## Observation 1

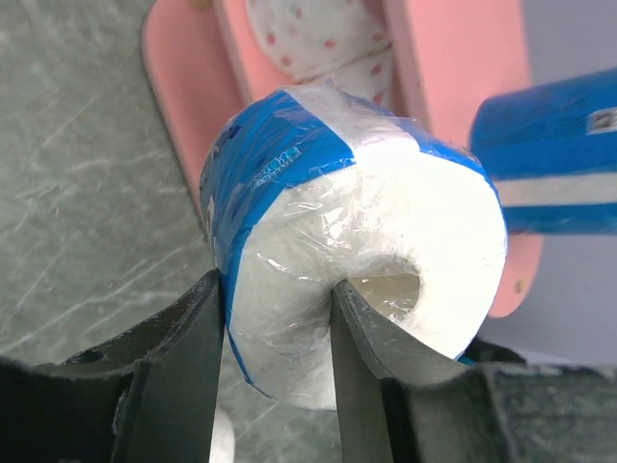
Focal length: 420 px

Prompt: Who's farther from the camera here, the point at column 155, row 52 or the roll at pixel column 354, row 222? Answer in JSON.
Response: {"result": "point at column 155, row 52"}

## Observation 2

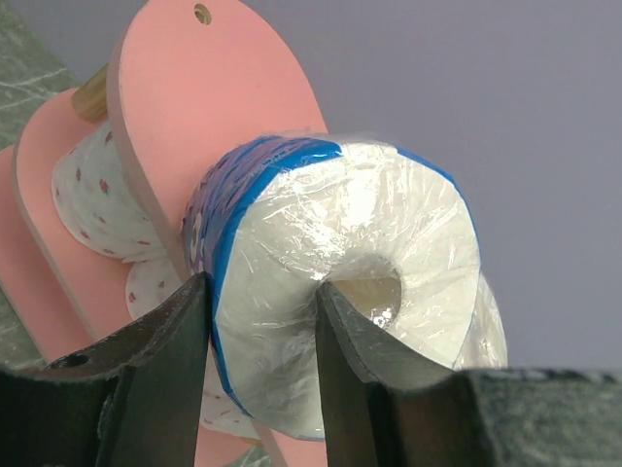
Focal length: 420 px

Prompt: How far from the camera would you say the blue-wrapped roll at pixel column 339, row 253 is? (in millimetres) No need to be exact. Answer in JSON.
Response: {"result_mm": 138}

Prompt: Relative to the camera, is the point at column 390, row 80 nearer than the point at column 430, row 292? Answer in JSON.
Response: {"result": false}

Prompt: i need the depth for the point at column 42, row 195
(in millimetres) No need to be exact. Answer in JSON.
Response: {"result_mm": 321}

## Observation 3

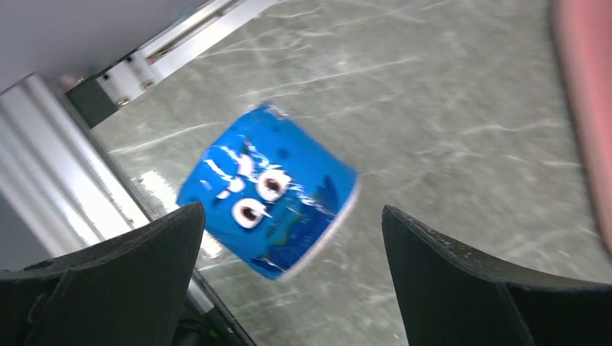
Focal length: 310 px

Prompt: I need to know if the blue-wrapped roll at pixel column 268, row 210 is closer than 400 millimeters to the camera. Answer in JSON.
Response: {"result": true}

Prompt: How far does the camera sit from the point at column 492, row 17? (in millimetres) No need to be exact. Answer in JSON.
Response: {"result_mm": 339}

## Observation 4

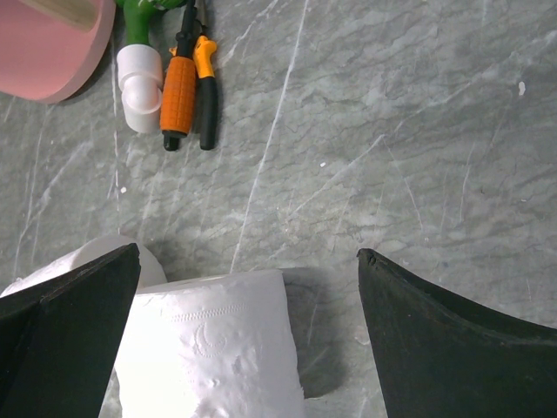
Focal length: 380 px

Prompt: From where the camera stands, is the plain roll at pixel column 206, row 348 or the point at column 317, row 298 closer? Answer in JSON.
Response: {"result": "plain roll at pixel column 206, row 348"}

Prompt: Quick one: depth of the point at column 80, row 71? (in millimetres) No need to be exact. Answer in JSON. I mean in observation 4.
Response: {"result_mm": 361}

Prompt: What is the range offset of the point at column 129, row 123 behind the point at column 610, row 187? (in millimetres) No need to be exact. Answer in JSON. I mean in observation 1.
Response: {"result_mm": 242}

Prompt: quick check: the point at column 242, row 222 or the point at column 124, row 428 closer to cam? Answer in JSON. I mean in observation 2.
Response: {"result": "point at column 124, row 428"}

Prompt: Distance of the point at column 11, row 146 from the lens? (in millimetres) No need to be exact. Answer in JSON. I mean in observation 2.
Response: {"result_mm": 451}

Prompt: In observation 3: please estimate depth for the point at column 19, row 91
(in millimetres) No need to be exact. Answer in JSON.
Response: {"result_mm": 291}

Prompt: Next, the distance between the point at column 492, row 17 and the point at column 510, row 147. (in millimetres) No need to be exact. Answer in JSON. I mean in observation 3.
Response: {"result_mm": 144}

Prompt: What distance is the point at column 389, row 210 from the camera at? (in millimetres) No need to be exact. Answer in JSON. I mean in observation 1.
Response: {"result_mm": 124}

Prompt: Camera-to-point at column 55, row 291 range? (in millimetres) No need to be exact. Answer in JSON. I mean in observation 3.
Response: {"result_mm": 61}

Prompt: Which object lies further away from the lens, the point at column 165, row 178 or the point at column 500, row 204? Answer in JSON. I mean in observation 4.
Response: {"result": "point at column 165, row 178"}

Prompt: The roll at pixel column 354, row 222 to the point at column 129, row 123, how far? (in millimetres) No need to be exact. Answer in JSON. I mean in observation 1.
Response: {"result_mm": 448}

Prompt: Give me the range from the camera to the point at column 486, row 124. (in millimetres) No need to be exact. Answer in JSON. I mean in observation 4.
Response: {"result_mm": 239}

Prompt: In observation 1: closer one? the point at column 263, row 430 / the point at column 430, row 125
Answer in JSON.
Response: {"result": "point at column 430, row 125"}

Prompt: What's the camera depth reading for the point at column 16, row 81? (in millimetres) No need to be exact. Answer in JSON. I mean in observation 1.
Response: {"result_mm": 410}

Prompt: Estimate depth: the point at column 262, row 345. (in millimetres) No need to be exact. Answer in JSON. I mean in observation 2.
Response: {"result_mm": 138}

